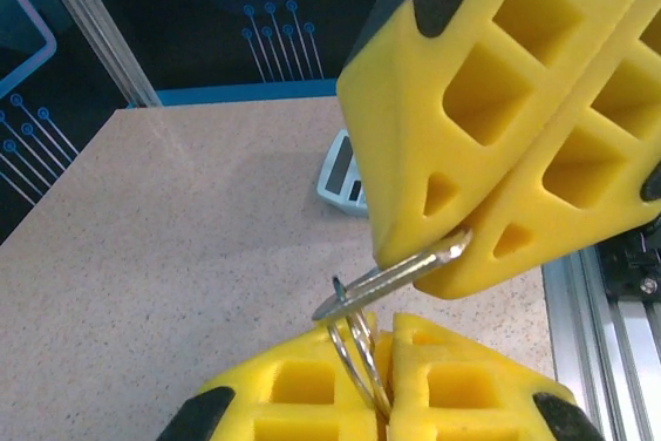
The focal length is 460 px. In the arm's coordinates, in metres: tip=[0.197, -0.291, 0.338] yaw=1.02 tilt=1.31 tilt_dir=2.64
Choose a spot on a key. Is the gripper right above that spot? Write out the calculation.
Key: pixel (396, 271)
Where the gripper would land: (381, 341)
Gap right in the image ≈ 0.008 m
Gap up in the image ≈ -0.005 m, after correcting for the viewing angle (in raw pixels, the point is above the landing spot)
Image right, in the arm's axes = (cos(yaw), sin(yaw)) = (cos(1.02), sin(1.02)) = (0.523, 0.852)
Image up, in the arm's axes = (-sin(yaw), cos(yaw)) = (-0.852, 0.523)
Move = gap right × image right + gap up × image up = 0.008 × (0.523, 0.852) + (-0.005) × (-0.852, 0.523) = (0.008, 0.004) m
Target = tip + move = (0.197, -0.291) + (0.008, 0.004) = (0.205, -0.287) m
Distance to move = √(0.008² + 0.004²) = 0.009 m
Lined up (within 0.02 m)? 0.009 < 0.02, so yes
